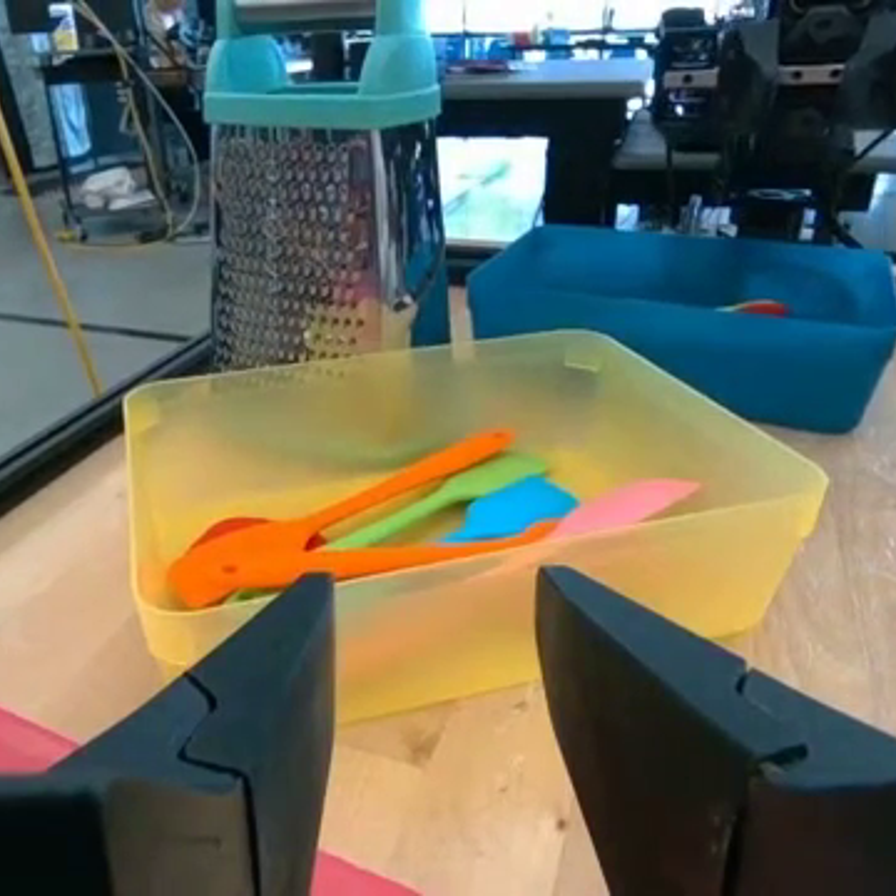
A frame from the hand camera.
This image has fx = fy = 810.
> Estimate how far from the lens the spatulas at pixel (411, 474) is. Round it. Reply in plain English.
From the viewpoint of this photo, the spatulas at pixel (411, 474) is 41 cm away.
> Estimate how far from the lens the yellow tray at pixel (720, 454) is. Round it. Reply in plain English.
From the viewpoint of this photo, the yellow tray at pixel (720, 454) is 34 cm away.
> What's the left-right separation from the fingertips to the yellow tray at pixel (720, 454)? Round it. Reply in plain English.
The left-right offset of the yellow tray at pixel (720, 454) with respect to the end effector is 15 cm to the right.
